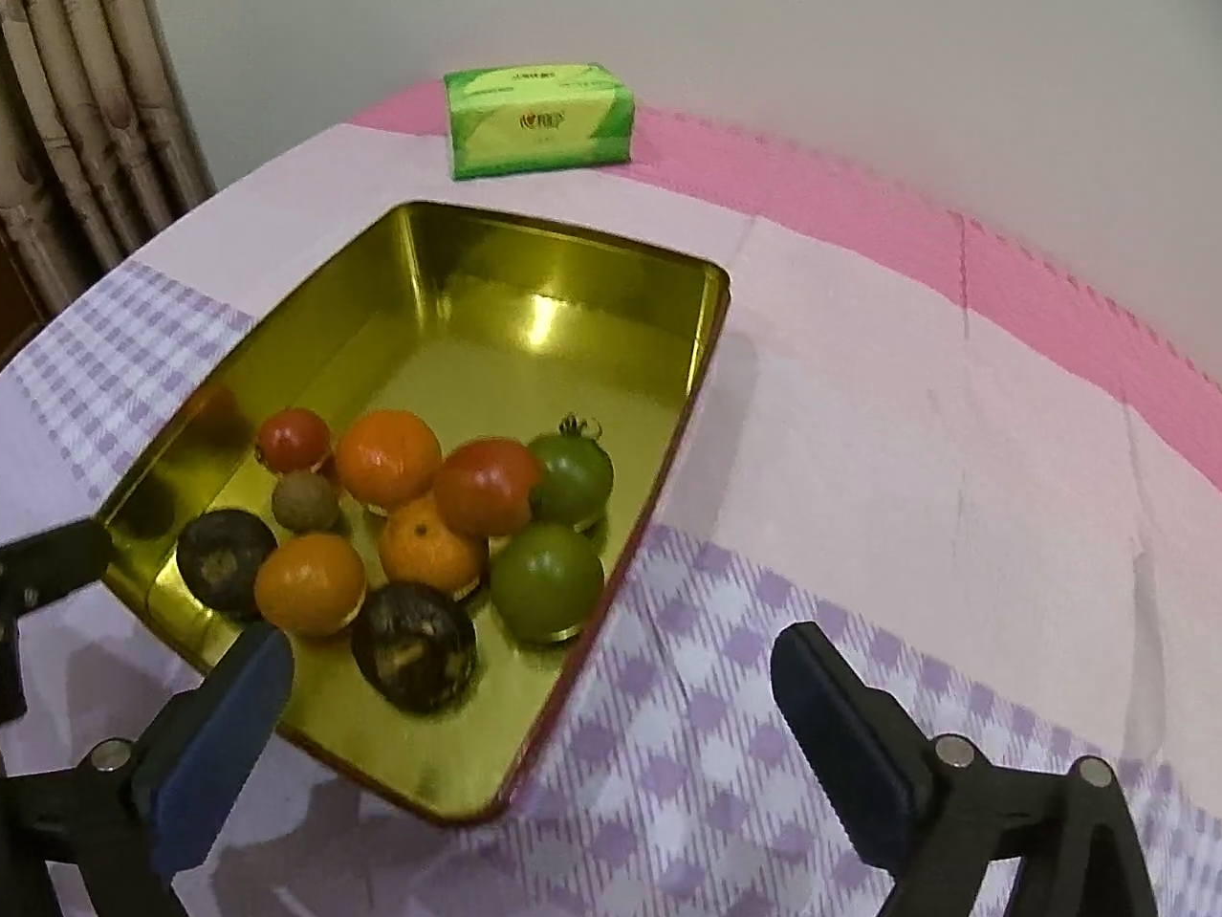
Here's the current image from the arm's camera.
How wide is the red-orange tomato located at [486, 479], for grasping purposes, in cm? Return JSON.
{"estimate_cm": 3.1}
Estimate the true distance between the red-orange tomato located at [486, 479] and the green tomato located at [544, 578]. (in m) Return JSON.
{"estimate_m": 0.034}
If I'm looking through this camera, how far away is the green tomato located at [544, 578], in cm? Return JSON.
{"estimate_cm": 17.3}
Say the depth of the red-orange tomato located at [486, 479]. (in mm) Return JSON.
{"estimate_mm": 176}
